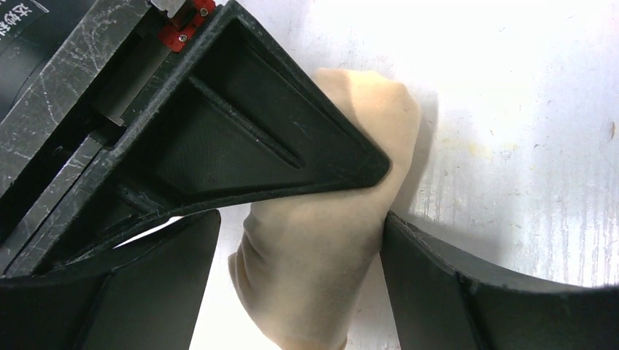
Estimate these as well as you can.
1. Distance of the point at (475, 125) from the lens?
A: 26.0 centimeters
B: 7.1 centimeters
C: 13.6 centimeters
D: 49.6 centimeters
C: 13.6 centimeters
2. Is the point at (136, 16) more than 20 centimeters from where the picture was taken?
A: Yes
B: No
B: No
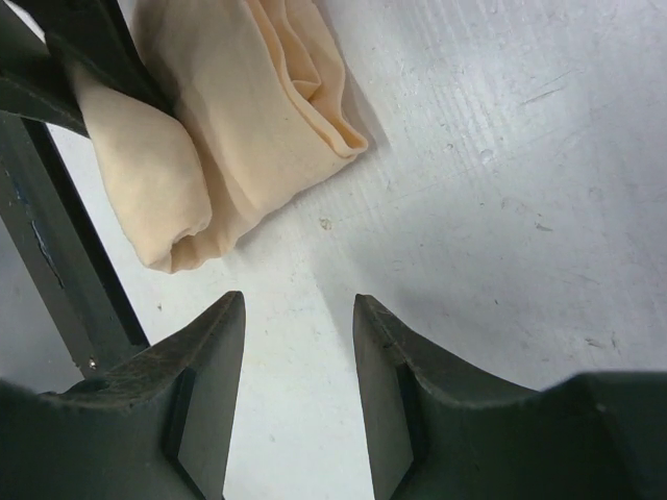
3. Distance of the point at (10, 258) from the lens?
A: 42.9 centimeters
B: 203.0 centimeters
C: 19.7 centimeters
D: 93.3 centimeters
A: 42.9 centimeters
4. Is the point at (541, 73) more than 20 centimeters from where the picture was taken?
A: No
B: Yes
A: No
